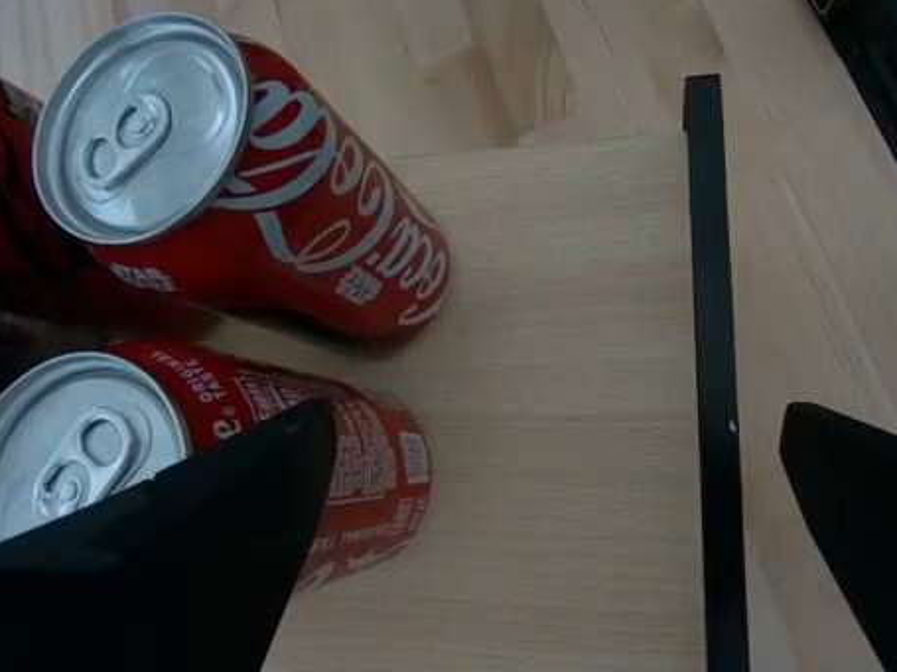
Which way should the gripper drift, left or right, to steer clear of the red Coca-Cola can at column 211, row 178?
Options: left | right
right

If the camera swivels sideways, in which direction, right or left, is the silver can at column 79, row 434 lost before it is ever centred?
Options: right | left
right

